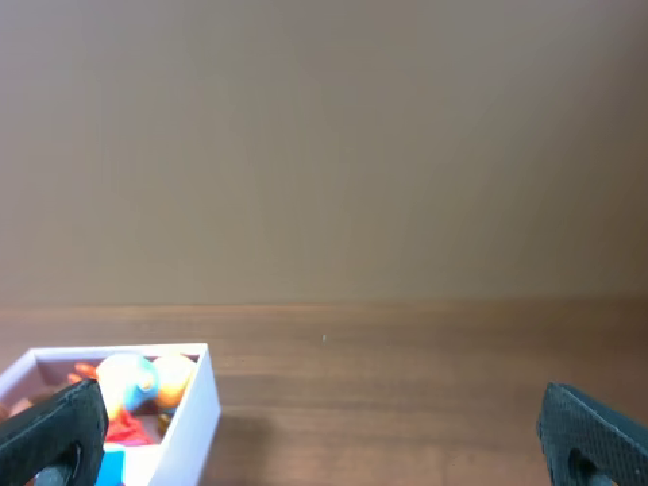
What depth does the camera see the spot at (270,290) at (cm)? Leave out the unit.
70.2
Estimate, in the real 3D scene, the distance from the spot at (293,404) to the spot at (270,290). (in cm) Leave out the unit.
24.4
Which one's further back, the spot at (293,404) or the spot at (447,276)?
spot at (447,276)
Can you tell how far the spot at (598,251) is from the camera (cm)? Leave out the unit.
63.0
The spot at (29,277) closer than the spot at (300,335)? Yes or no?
no
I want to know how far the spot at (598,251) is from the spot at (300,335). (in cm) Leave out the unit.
44.8
